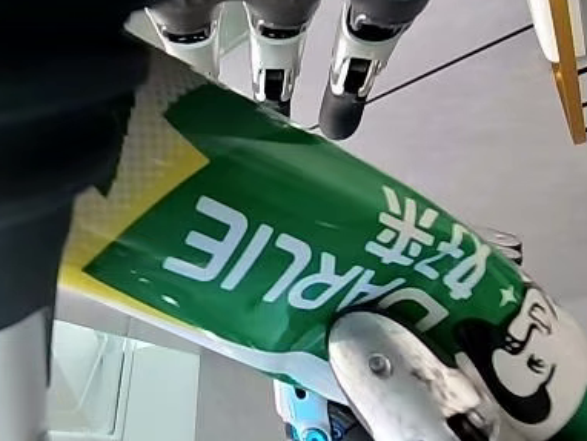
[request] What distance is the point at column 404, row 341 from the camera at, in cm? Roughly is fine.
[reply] approximately 12cm
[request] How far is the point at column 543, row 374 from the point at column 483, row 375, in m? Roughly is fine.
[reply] approximately 0.02m
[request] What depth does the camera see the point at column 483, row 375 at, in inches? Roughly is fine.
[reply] approximately 5in
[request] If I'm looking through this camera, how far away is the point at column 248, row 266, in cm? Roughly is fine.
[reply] approximately 11cm
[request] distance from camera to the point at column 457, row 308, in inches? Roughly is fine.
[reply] approximately 5in
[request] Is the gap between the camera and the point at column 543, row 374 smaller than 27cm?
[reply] yes
